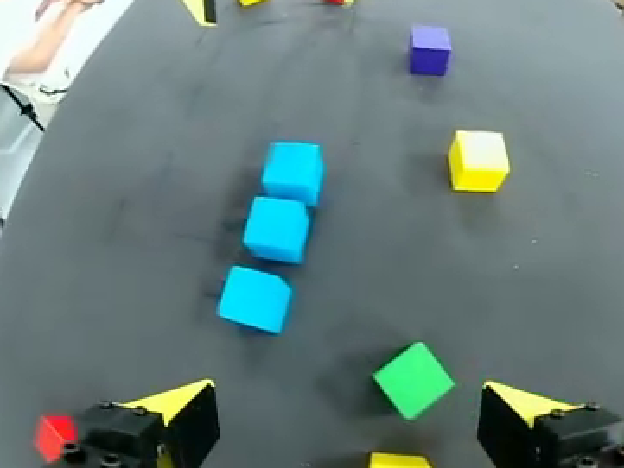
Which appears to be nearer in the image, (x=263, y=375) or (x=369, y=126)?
(x=263, y=375)

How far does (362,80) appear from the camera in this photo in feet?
0.92

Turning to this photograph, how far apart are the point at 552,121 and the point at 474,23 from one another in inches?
5.30

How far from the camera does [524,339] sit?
190mm

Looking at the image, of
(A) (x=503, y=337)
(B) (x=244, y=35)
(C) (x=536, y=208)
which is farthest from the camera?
(B) (x=244, y=35)

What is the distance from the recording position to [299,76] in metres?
0.29

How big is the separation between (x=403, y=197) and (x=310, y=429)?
15.9 centimetres

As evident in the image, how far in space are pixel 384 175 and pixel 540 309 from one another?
0.454ft

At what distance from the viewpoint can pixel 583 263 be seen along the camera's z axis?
0.653 feet

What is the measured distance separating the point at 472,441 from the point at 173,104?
1.156ft

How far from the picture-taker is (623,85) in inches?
9.70

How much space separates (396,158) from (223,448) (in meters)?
0.23

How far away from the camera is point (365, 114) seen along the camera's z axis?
0.871ft

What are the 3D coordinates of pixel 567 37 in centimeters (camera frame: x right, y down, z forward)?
(26.5, -21.9, 27.6)

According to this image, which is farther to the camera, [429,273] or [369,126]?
[369,126]

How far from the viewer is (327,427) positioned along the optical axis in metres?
0.19

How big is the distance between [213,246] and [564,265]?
0.24 meters

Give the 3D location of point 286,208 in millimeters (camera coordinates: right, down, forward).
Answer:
(-15, -15, 213)

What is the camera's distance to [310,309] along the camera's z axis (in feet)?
0.72

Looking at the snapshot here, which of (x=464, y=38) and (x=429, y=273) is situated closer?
(x=429, y=273)

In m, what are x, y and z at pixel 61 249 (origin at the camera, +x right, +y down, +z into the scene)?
(-0.225, 0.010, 0.269)

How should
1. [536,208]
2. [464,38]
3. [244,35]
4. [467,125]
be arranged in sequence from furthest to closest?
[244,35]
[464,38]
[467,125]
[536,208]

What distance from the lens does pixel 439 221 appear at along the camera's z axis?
0.23 meters
